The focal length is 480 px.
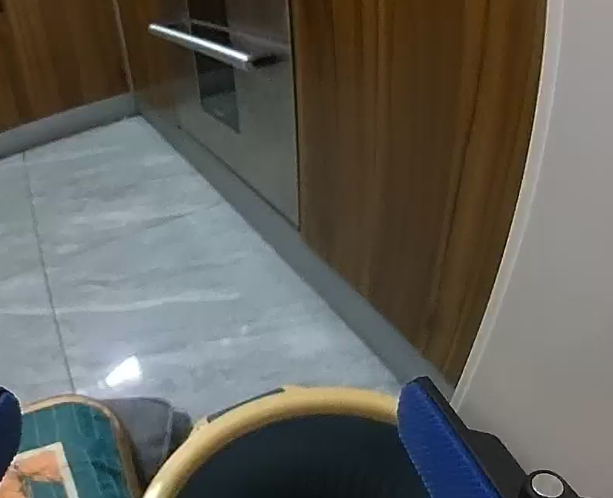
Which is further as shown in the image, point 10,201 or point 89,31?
point 89,31

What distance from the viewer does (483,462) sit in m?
0.078

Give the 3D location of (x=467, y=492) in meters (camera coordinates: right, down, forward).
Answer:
(0.032, 0.045, 0.078)

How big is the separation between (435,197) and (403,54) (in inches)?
5.88

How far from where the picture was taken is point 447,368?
554mm

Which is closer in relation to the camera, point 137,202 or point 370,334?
point 370,334

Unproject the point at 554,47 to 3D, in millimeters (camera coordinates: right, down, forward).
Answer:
(133, -101, 206)

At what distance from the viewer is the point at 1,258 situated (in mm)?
920

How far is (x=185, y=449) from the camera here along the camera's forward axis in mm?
310

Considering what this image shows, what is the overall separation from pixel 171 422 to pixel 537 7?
503 millimetres

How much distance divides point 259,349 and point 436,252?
34.6 cm

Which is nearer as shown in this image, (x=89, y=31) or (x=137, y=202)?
(x=137, y=202)

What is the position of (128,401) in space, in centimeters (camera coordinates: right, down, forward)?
(-17.4, 15.4, 43.4)

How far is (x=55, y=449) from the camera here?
32.2 centimetres

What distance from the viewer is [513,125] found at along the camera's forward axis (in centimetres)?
36.8

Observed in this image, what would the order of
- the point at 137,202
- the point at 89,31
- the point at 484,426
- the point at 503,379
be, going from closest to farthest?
the point at 503,379, the point at 484,426, the point at 137,202, the point at 89,31

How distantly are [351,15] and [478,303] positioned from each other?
337 millimetres

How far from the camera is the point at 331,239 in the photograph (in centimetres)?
70.7

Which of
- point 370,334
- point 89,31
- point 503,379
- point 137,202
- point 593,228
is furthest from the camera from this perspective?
point 89,31

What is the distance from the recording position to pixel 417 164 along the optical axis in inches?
19.30

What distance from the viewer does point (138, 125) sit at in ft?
4.953

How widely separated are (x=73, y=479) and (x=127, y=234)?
75.0cm

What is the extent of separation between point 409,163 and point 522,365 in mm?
267
